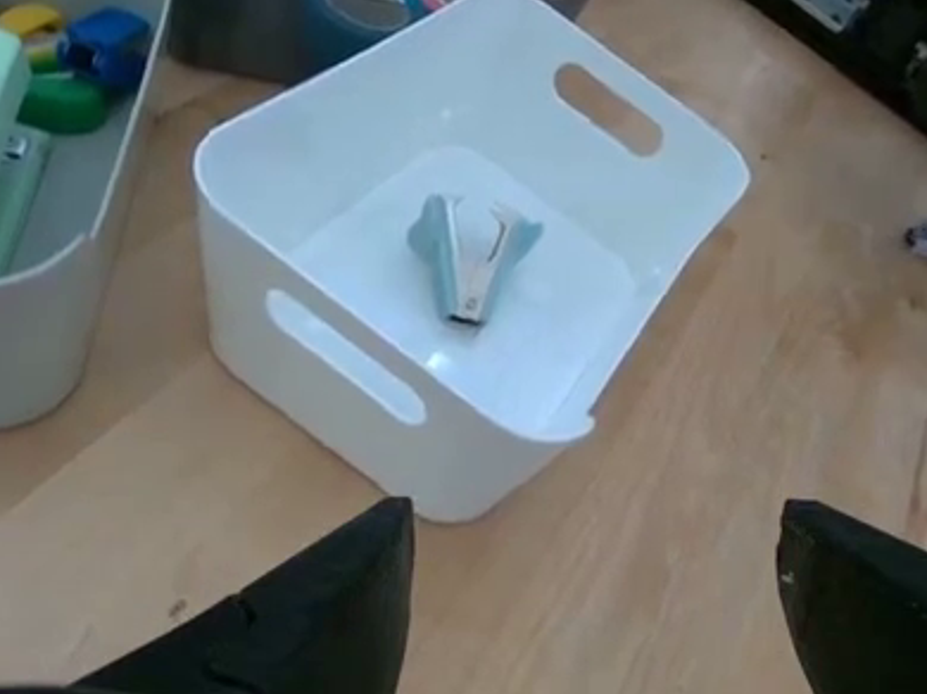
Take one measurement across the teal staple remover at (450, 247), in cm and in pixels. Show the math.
Physical size ≈ 4.7 cm
Edges: (411, 226), (507, 278)
Size in pixels = √((507 − 411)² + (278 − 226)²) = 109 px
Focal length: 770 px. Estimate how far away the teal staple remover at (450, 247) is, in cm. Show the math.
Distance = focal length × physical size ÷ size in pixels = 770 × 4.7 ÷ 109 = 33.2 cm
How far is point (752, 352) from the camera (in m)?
0.387
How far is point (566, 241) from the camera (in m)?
0.371
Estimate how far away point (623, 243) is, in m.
0.372
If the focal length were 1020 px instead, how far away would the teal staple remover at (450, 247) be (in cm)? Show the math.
Distance = focal length × physical size ÷ size in pixels = 1020 × 4.7 ÷ 109 = 44.0 cm
